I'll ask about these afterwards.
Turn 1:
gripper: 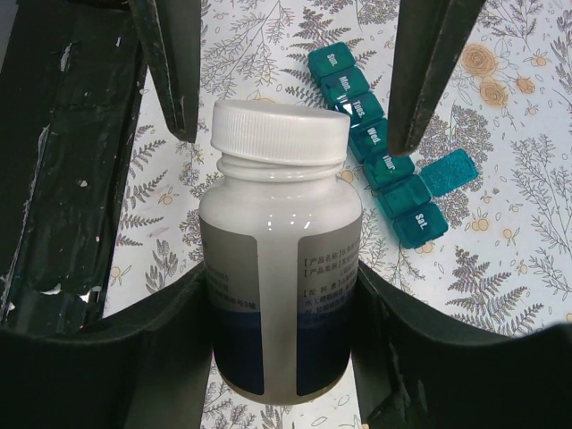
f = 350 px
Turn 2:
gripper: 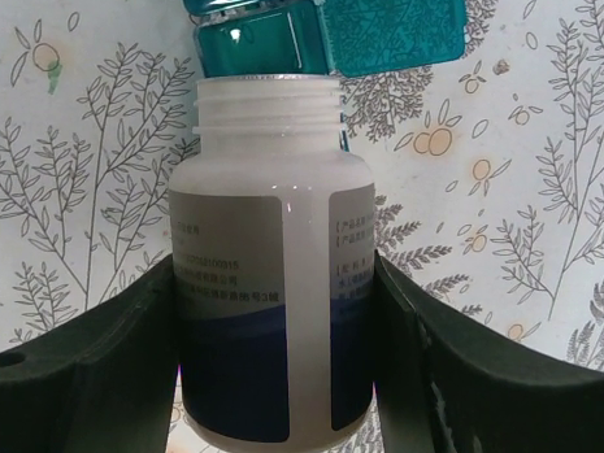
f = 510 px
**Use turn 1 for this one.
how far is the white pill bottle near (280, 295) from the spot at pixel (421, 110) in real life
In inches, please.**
2.4 inches

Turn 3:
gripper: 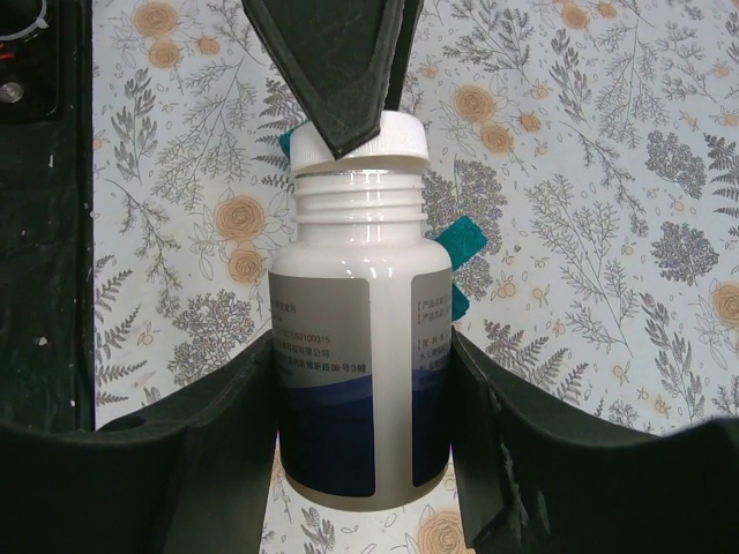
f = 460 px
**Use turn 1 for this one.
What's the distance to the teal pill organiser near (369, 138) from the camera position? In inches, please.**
12.1 inches

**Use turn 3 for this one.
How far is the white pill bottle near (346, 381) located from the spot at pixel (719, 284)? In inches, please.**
16.7 inches

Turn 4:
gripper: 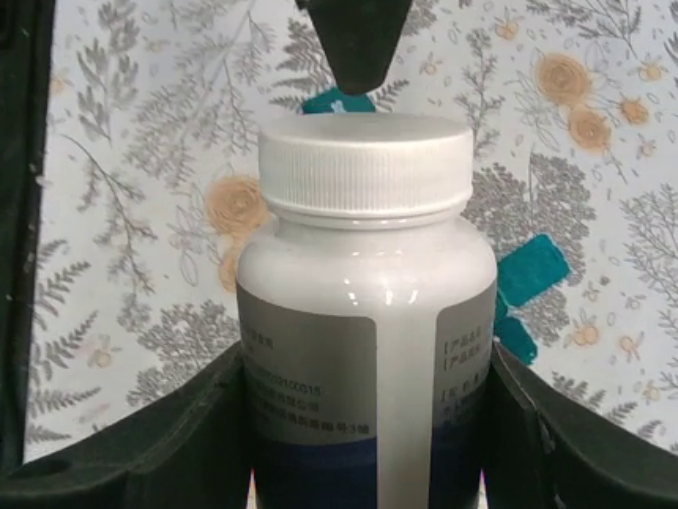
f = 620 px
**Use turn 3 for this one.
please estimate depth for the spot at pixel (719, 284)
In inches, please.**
15.5 inches

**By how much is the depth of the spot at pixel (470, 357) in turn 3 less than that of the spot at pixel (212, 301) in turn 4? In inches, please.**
9.6 inches

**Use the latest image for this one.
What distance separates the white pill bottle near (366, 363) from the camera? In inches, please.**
4.0 inches

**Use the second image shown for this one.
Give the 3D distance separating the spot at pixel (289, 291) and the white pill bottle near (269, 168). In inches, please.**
1.0 inches

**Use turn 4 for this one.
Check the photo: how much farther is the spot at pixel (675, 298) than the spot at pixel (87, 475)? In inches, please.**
12.2 inches

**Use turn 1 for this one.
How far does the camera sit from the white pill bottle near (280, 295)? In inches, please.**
3.7 inches

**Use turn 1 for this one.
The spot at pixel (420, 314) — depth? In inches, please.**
3.3 inches

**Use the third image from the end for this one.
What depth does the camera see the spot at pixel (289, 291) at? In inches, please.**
4.3 inches

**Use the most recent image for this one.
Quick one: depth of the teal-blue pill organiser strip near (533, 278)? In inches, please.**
13.5 inches

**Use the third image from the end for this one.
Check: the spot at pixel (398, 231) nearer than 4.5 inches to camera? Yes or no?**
no

